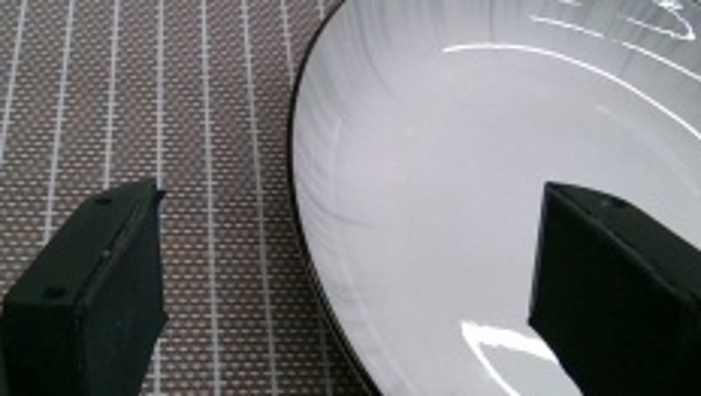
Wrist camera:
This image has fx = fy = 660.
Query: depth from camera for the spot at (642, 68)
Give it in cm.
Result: I'd estimate 22.4 cm.
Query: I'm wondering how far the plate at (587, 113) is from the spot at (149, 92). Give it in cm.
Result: 14.1 cm
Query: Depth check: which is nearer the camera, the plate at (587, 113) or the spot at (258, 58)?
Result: The spot at (258, 58) is closest.
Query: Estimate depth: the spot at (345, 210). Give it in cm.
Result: It's about 16.2 cm away.
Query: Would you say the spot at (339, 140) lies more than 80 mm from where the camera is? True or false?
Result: true
